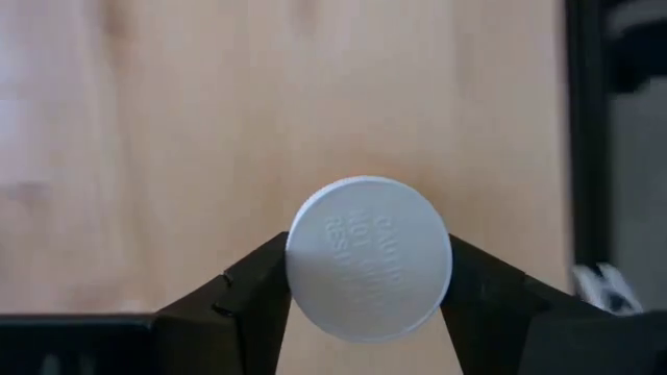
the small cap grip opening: 1.7 inches
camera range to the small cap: 3.4 inches
